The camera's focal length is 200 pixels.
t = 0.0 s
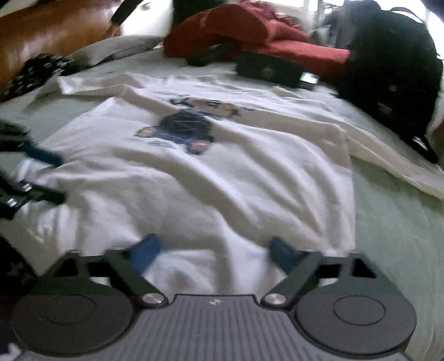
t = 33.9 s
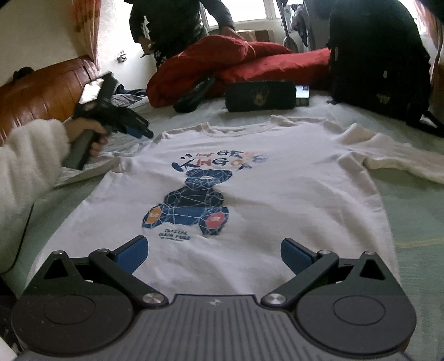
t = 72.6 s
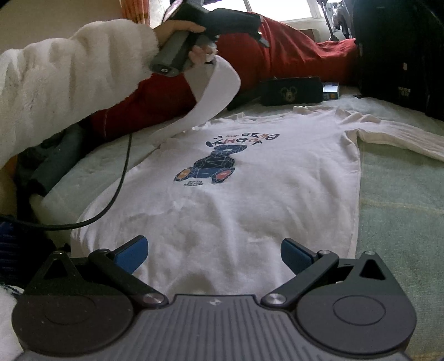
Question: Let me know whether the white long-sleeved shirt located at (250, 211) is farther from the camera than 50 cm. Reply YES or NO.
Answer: NO.

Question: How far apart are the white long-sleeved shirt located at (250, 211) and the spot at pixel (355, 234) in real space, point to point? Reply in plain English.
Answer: The actual distance between the white long-sleeved shirt located at (250, 211) and the spot at pixel (355, 234) is close to 10.7 cm.

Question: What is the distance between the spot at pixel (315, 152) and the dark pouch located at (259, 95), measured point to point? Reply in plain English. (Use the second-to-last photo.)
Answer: distance from the spot at pixel (315, 152) to the dark pouch located at (259, 95) is roughly 31.9 cm

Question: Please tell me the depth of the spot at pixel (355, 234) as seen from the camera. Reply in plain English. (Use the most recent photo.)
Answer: Measured from the camera, the spot at pixel (355, 234) is 14.2 cm away.

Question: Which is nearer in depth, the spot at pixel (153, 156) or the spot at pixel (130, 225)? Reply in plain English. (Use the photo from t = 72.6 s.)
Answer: Between the spot at pixel (130, 225) and the spot at pixel (153, 156), the nearer to the camera turns out to be the spot at pixel (130, 225).

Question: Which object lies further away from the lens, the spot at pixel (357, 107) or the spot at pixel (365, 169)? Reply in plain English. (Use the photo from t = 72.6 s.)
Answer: For the spot at pixel (357, 107) versus the spot at pixel (365, 169), the deeper object is the spot at pixel (357, 107).

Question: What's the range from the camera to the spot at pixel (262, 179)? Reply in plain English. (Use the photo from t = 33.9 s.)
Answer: The spot at pixel (262, 179) appears at a camera distance of 24.7 cm.

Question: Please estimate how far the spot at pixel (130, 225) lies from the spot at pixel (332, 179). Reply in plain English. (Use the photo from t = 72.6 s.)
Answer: The spot at pixel (332, 179) lies at a distance from the spot at pixel (130, 225) of about 25.7 cm.

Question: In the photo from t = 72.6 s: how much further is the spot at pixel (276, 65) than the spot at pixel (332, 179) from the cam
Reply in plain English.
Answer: The depth of the spot at pixel (276, 65) exceeds that of the spot at pixel (332, 179) by 47.9 cm.

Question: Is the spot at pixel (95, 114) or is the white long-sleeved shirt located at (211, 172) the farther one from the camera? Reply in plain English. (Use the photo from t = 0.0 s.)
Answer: Of the spot at pixel (95, 114) and the white long-sleeved shirt located at (211, 172), the one sitting further away is the spot at pixel (95, 114).

